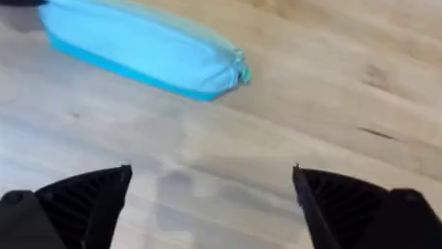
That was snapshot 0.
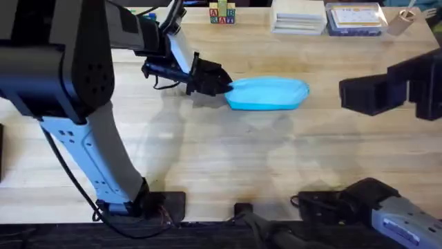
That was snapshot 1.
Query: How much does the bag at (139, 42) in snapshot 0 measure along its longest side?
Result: 25.3 centimetres
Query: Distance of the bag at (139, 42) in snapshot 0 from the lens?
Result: 38.4 centimetres
